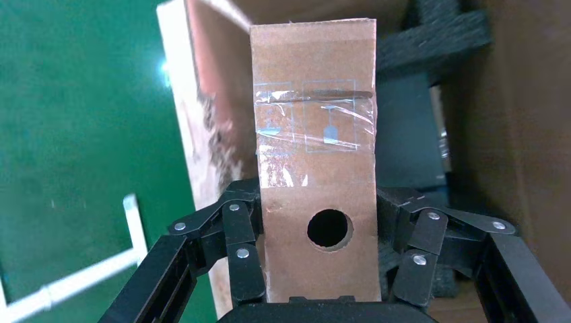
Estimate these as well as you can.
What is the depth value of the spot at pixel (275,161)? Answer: 5.5 inches
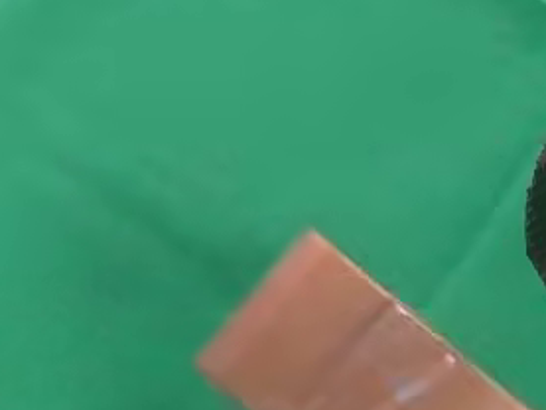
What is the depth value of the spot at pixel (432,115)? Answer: 20.0 inches
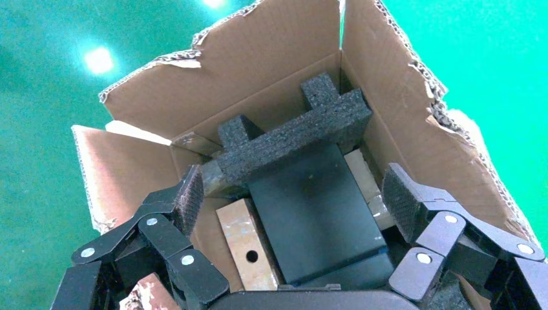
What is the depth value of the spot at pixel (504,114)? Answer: 14.5 inches
